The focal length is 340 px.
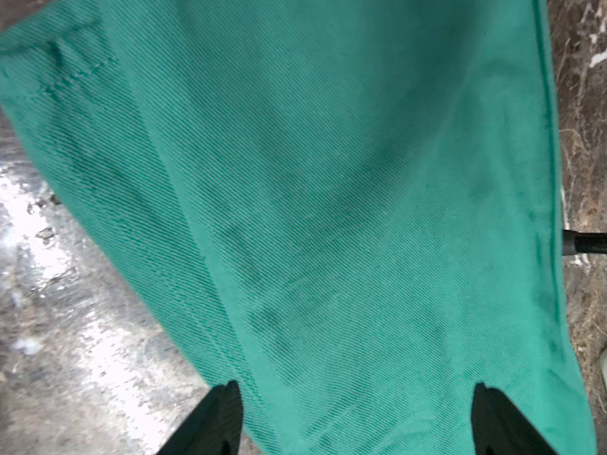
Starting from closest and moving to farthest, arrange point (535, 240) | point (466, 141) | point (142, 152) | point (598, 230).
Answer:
point (142, 152) → point (466, 141) → point (535, 240) → point (598, 230)

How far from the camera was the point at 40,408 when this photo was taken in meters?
0.178

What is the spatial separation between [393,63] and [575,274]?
0.225 meters

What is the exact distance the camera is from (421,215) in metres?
0.181

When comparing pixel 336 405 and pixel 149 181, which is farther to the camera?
pixel 336 405

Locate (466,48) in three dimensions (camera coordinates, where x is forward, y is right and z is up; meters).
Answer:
(0.169, 0.088, 0.091)

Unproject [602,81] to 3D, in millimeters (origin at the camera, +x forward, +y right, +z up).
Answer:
(209, 215, 98)

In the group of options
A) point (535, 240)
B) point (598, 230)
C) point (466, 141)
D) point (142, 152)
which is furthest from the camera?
point (598, 230)

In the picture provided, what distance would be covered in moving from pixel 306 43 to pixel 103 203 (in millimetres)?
107

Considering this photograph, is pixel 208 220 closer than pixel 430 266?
Yes

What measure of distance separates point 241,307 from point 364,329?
6.5 cm

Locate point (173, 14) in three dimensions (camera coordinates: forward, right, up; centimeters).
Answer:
(14.2, -4.9, 7.8)

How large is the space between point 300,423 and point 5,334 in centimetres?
13.6

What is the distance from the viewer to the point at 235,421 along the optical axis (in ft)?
0.333

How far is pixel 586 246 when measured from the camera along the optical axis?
0.193m

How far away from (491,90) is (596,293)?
209mm

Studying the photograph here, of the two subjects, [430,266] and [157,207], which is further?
[430,266]

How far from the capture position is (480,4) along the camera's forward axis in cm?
16.5

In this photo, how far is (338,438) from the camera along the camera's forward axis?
201 millimetres

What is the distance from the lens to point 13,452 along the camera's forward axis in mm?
180

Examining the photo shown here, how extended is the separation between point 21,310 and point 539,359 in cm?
30.2

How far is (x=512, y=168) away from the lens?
192mm

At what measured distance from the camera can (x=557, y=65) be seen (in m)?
0.196
